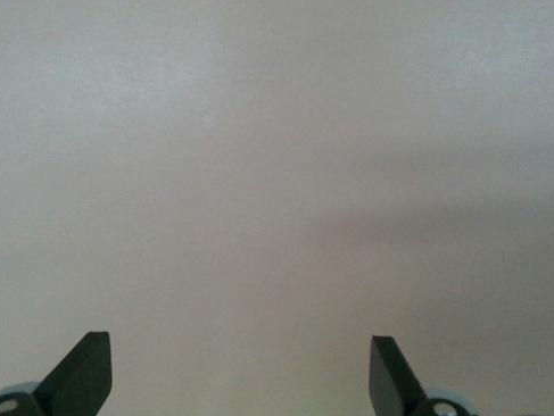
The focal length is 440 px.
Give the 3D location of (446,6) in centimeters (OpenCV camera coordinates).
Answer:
(22.0, -26.2, 56.5)

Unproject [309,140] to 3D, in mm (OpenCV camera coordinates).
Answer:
(45, -93, 601)

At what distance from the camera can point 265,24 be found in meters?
0.569

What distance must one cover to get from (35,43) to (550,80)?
688mm

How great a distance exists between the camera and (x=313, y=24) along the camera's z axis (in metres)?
0.569

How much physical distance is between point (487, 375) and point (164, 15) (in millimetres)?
695

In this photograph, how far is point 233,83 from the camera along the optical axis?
1.918 feet

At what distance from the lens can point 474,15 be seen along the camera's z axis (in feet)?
1.860

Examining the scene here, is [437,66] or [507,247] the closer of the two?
[437,66]

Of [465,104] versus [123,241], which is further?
[123,241]

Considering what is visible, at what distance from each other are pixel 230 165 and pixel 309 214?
5.13 inches

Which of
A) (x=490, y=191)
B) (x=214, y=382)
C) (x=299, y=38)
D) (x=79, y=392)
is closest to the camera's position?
(x=79, y=392)

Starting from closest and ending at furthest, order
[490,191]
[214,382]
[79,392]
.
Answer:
1. [79,392]
2. [490,191]
3. [214,382]

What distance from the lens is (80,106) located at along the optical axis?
23.23 inches

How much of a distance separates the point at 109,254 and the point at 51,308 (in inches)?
4.99

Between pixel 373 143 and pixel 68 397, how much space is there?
0.536m

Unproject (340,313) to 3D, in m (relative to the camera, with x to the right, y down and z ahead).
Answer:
(0.093, 0.154, 0.652)

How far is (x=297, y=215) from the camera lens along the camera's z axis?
0.622 metres

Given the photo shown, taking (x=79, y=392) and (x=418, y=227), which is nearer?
(x=79, y=392)

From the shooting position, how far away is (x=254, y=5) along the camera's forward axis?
56.4 centimetres

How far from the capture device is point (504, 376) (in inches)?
26.51

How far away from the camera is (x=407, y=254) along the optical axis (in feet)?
2.080

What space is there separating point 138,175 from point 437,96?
1.385 ft
